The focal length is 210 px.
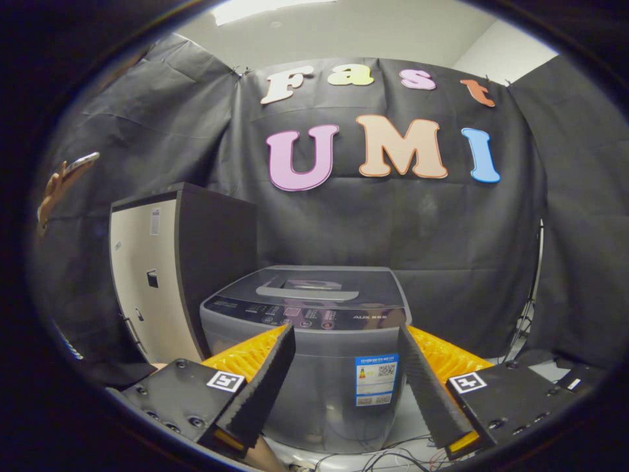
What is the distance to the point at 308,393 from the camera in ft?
0.94

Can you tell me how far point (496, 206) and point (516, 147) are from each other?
0.41 metres

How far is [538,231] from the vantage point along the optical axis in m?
0.57

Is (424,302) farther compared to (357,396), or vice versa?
(424,302)

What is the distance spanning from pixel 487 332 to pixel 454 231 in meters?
0.57

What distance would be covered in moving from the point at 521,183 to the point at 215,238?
3.701 feet

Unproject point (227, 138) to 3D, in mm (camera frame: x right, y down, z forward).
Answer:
(-428, -516, 854)

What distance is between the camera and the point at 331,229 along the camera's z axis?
76.0cm

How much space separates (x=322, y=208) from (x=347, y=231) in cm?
13.5

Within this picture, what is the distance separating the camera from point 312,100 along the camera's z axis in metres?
0.76

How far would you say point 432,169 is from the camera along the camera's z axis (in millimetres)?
652

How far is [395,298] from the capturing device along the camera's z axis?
369 mm

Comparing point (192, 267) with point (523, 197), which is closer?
point (192, 267)

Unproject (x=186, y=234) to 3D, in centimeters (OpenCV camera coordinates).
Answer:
(-24.0, -0.6, 34.8)

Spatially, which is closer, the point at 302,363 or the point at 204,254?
the point at 302,363

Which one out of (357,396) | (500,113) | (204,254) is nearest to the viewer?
(357,396)

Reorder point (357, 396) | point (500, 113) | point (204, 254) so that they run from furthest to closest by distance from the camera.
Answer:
point (500, 113), point (204, 254), point (357, 396)

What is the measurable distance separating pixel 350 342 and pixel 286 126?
0.88 m

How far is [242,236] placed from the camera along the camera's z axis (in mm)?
549

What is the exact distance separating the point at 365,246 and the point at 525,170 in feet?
2.81

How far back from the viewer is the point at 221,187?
0.87m

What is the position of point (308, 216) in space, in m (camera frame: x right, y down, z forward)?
(-0.024, -0.081, 0.789)

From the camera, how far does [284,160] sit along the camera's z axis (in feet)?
2.60
